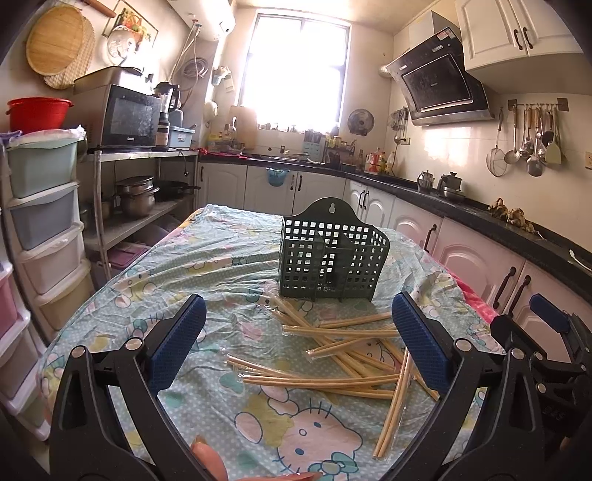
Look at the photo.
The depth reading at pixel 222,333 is 26.4 cm.
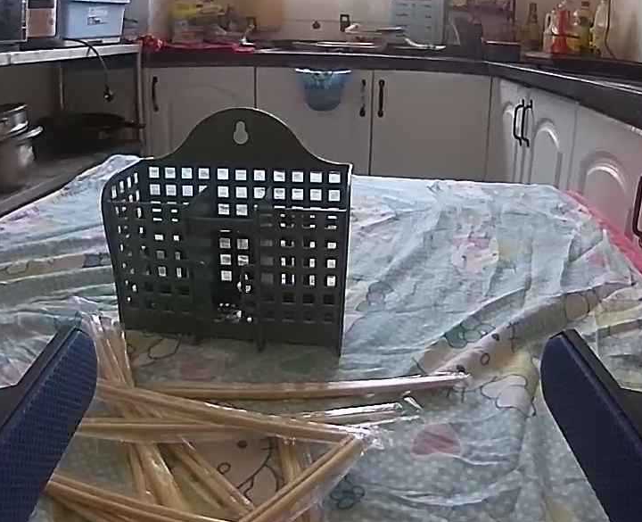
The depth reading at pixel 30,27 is 119.4 cm.
